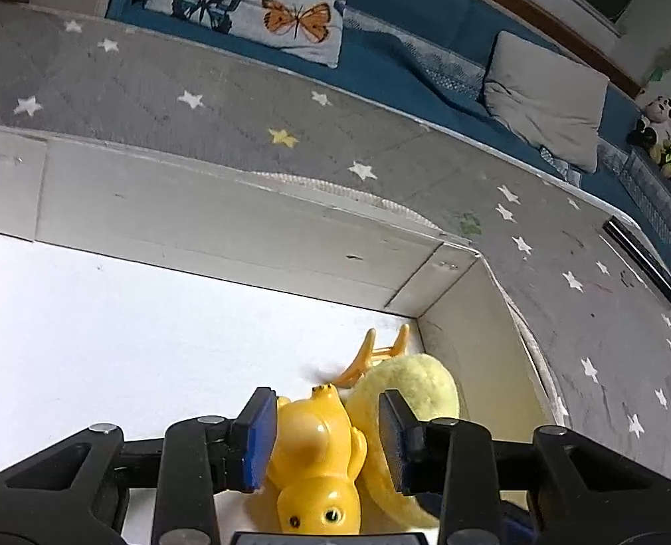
less depth (the spot at column 414, row 276 vs the spot at column 666, row 25) ... The spot at column 414, row 276.
distance the spot at column 531, row 67 to the spot at column 371, row 50 ... 688 mm.
the blue sofa seen at column 413, row 33 z-depth ... 1776 mm.
